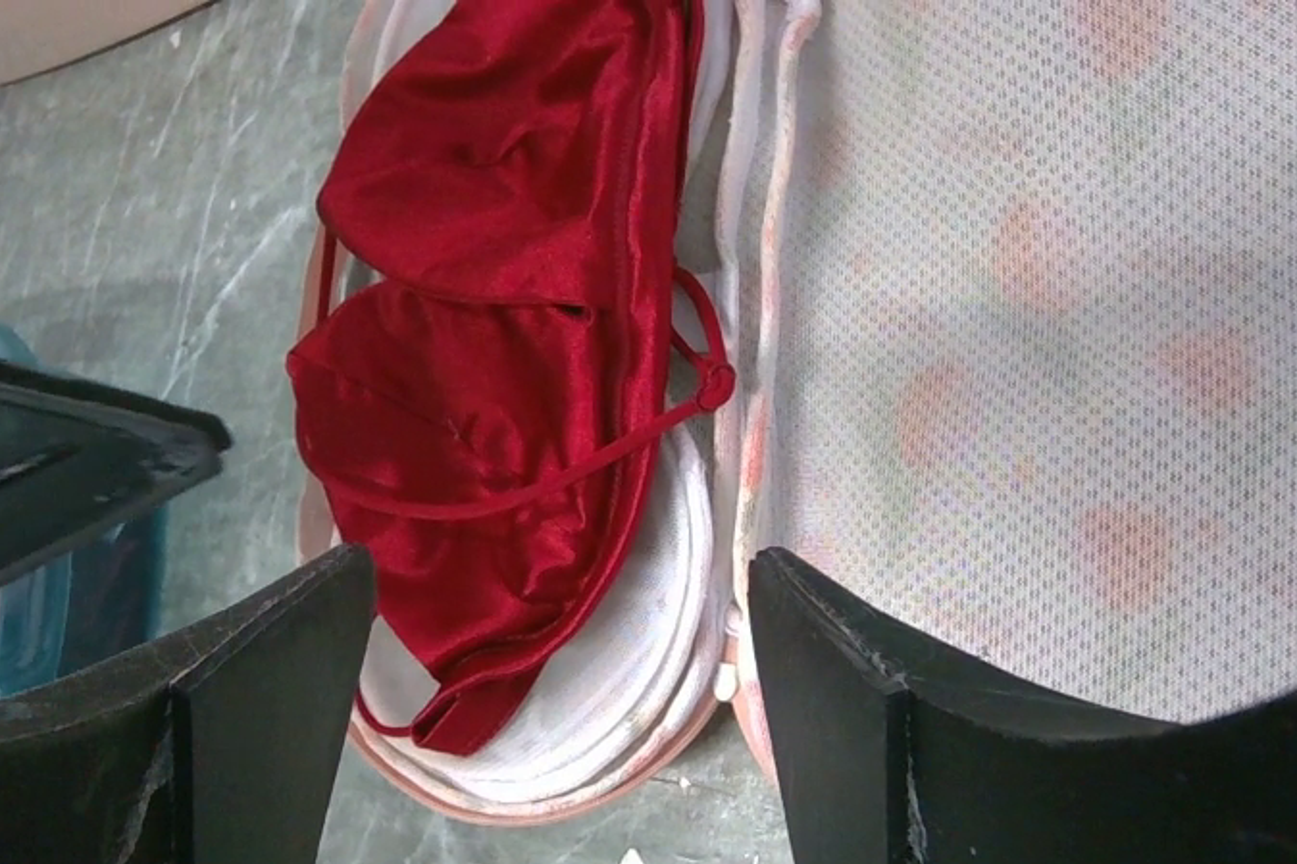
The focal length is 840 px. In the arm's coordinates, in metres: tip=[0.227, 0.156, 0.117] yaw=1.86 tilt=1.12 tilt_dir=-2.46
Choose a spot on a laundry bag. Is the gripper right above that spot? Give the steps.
Laundry bag: pixel (1028, 264)
Where the gripper would land: (810, 559)
Gap right in the picture ~ 0.059 m
Gap up in the picture ~ 0.072 m
Picture right, in the arm's axes = (cos(yaw), sin(yaw)) = (cos(1.86), sin(1.86)) = (-0.285, 0.958)
Picture up, in the arm's axes = (-sin(yaw), cos(yaw)) = (-0.958, -0.285)
Move = gap right * picture right + gap up * picture up = 0.059 * (-0.285, 0.958) + 0.072 * (-0.958, -0.285) = (-0.086, 0.036) m
New position = tip + move = (0.227, 0.156) + (-0.086, 0.036) = (0.141, 0.192) m
Length of the move = sqrt((-0.086)**2 + 0.036**2) = 0.093 m
Lined up (within 0.02 m)? 0.093 >= 0.02, so no
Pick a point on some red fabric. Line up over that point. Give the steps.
Red fabric: pixel (478, 374)
Where the gripper would land: (810, 559)
Gap right in the picture ~ -0.092 m
Gap up in the picture ~ 0.058 m
Picture right, in the arm's axes = (cos(yaw), sin(yaw)) = (cos(1.86), sin(1.86)) = (-0.285, 0.958)
Picture up, in the arm's axes = (-sin(yaw), cos(yaw)) = (-0.958, -0.285)
Move = gap right * picture right + gap up * picture up = -0.092 * (-0.285, 0.958) + 0.058 * (-0.958, -0.285) = (-0.029, -0.105) m
New position = tip + move = (0.227, 0.156) + (-0.029, -0.105) = (0.198, 0.051) m
Length of the move = sqrt((-0.029)**2 + (-0.105)**2) = 0.109 m
Lined up already (within 0.02 m)? 0.109 >= 0.02, so no
